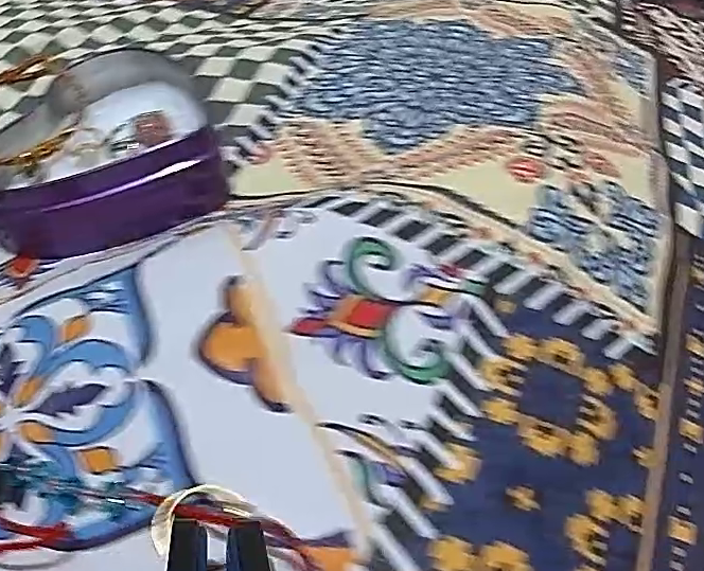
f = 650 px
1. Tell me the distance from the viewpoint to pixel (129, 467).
Estimated at 5.5 in.
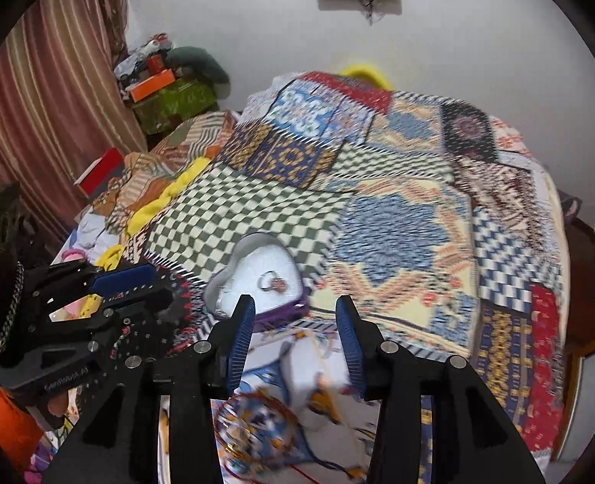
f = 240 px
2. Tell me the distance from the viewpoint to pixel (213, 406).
Estimated at 5.6 in.
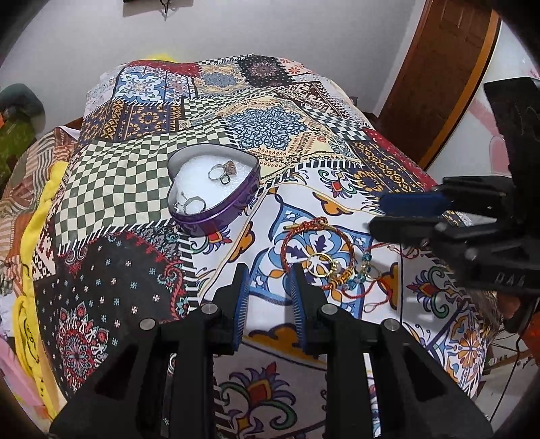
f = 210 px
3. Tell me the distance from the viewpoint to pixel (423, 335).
Estimated at 3.8 in.
